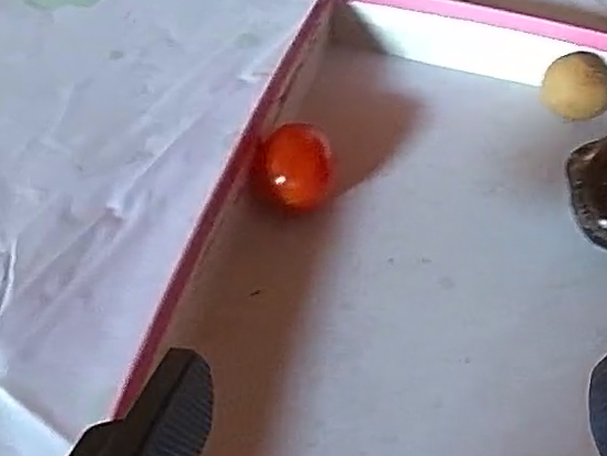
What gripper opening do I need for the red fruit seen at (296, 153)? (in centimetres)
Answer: 2.4 centimetres
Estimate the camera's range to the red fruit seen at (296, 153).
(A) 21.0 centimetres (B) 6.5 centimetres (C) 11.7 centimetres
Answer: A
